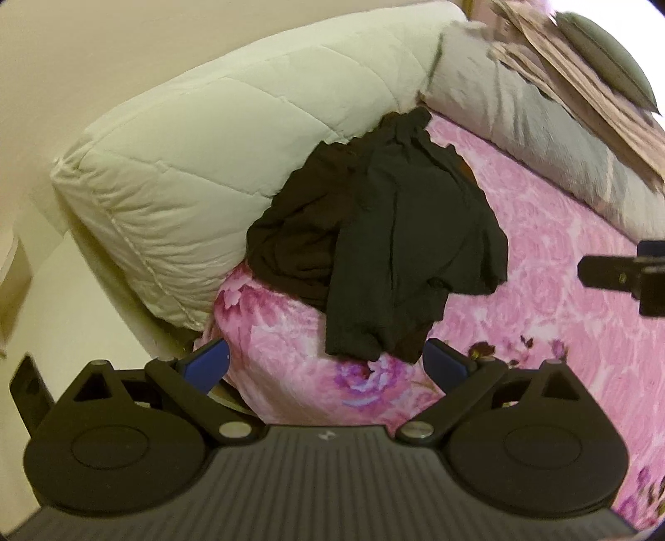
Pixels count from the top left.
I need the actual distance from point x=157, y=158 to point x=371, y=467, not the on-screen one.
16.2 inches.
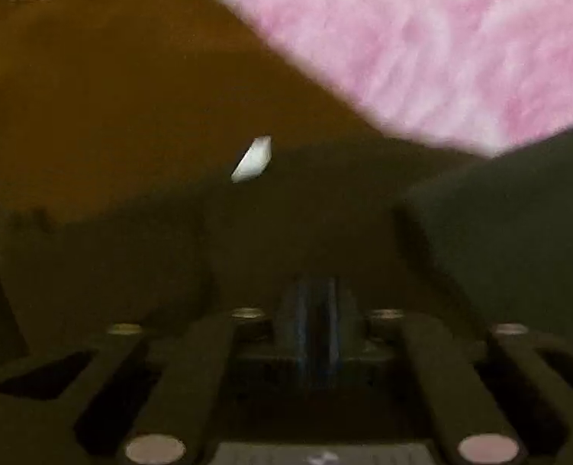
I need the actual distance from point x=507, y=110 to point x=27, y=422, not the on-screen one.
10.8 inches.
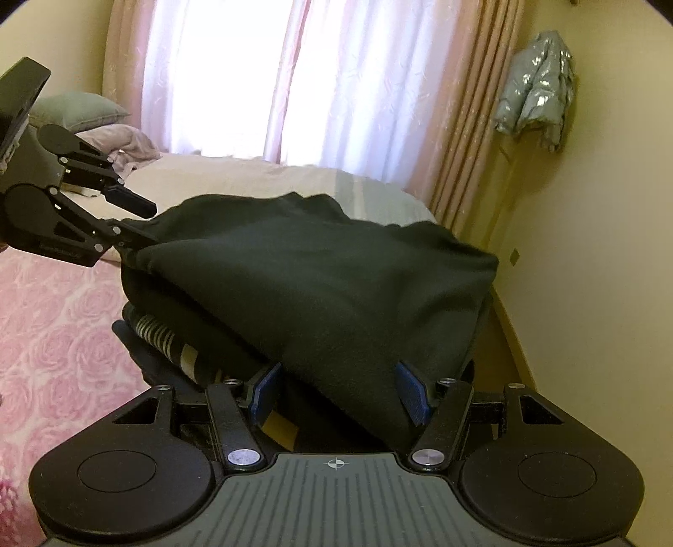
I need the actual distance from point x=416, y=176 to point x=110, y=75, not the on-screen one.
80.6 inches.
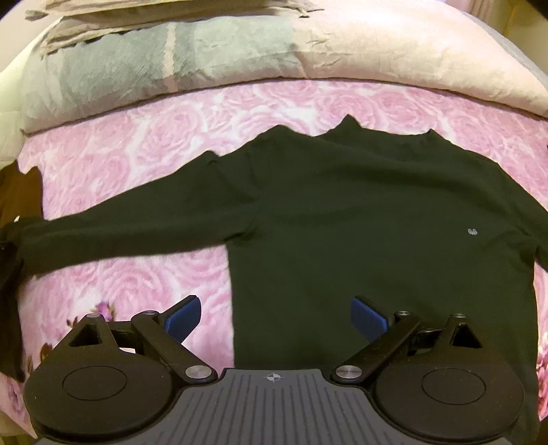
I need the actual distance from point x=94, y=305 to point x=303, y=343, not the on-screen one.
12.0 inches.
